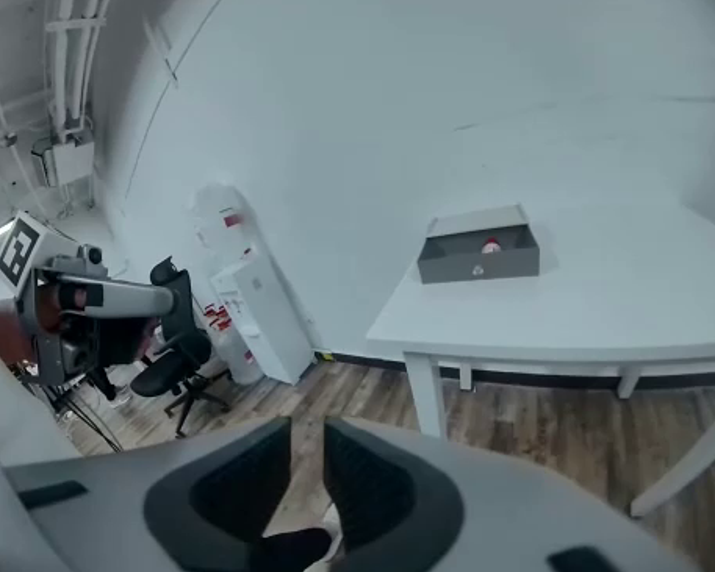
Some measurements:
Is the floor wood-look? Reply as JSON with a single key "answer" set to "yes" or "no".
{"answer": "yes"}
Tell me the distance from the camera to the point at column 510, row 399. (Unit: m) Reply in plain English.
0.878 m, roughly.
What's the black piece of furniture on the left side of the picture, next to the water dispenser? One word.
Chair
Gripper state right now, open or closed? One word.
Open
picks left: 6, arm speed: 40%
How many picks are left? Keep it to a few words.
6 picks left
